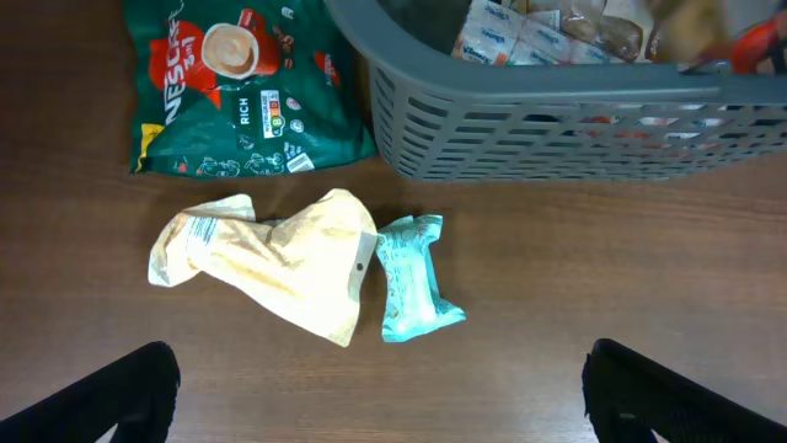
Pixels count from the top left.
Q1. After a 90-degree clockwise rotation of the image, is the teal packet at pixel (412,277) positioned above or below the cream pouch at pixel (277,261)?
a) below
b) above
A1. a

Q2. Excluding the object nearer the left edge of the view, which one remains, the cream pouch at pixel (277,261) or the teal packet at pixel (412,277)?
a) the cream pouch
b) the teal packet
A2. b

